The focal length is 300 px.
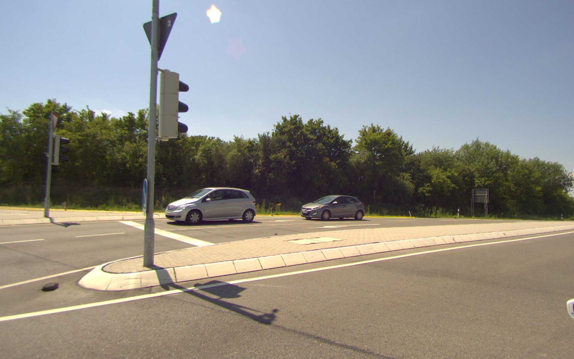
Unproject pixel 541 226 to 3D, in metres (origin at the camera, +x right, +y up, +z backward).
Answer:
(11.40, -2.00, -13.68)

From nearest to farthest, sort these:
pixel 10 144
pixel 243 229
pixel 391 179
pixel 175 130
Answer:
pixel 175 130
pixel 243 229
pixel 10 144
pixel 391 179

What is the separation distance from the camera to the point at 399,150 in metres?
37.9

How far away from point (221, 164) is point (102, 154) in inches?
517

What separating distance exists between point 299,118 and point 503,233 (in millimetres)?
29909

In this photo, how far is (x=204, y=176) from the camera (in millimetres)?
32370

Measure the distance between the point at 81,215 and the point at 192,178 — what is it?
1960cm

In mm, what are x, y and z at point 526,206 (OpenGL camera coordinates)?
(45141, -4903, -57534)

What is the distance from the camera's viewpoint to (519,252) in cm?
753

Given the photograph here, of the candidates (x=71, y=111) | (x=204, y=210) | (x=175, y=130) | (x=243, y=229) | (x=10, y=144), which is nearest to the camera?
(x=175, y=130)

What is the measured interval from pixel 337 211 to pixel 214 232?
965 cm

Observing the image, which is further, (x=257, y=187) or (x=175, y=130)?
(x=257, y=187)

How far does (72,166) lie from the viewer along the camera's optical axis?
3063 cm

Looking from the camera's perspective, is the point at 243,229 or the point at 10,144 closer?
the point at 243,229

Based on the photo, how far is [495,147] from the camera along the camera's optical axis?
49444 millimetres

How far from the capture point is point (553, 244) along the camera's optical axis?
29.0 ft

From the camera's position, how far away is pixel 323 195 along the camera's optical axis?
121ft

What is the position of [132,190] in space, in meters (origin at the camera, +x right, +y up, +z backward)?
(-15.26, -1.03, -30.05)

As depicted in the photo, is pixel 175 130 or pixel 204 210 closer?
pixel 175 130

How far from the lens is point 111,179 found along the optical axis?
3076 cm

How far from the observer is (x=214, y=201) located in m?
13.5

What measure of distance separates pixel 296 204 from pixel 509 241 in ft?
77.9

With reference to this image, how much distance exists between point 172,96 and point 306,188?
3096 cm
